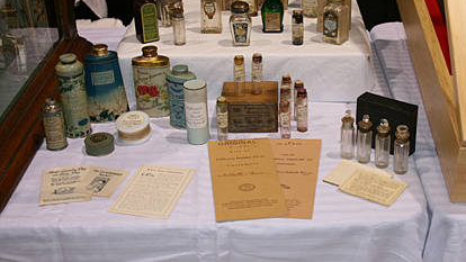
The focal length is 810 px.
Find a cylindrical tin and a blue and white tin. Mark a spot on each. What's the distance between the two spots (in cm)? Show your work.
Cylindrical tin: at (73, 96), depth: about 142.8 cm
Blue and white tin: at (104, 86), depth: about 147.6 cm
Difference across the image: about 4.7 cm
Depth difference = 147.6 - 142.8 = 4.8 cm
Straight-line distance = sqrt(difference across the image^2 + depth difference^2) = sqrt(4.7^2 + 4.8^2) = 6.7 cm
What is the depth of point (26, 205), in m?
1.297
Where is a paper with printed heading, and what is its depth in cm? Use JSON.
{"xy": [153, 191], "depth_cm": 132.2}
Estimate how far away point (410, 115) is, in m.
1.353
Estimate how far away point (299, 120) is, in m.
1.464
